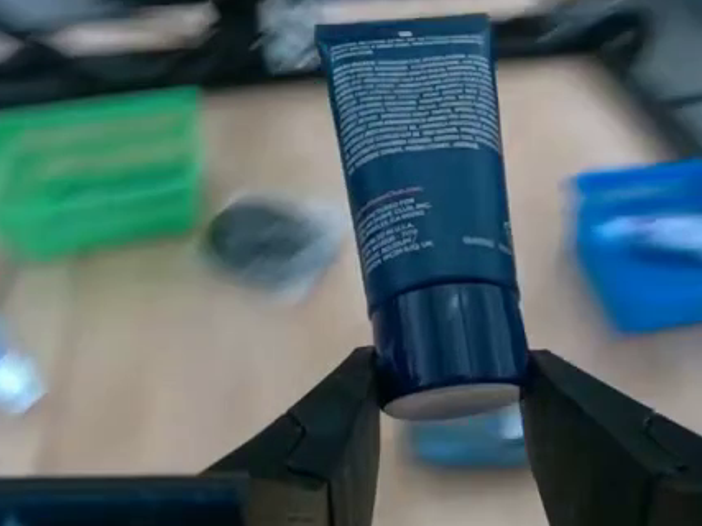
### Which is nearer to the camera, would you say: the spot at [699, 104] or the spot at [568, 7]?
(1) the spot at [568, 7] (2) the spot at [699, 104]
(1) the spot at [568, 7]

### distance camera the spot at [109, 71]
(1) 123 cm (2) 80 cm (3) 190 cm (4) 52 cm
(4) 52 cm

### Range to the spot at [188, 66]?
(1) 53 cm (2) 101 cm (3) 190 cm (4) 358 cm
(1) 53 cm

### Tell me how far it is between the spot at [699, 104] and the spot at [568, 7].
(1) 181 cm (2) 88 cm
(1) 181 cm

### Guess how far the spot at [129, 267] is from the lens.
(1) 19 cm (2) 167 cm (3) 81 cm (4) 39 cm
(4) 39 cm

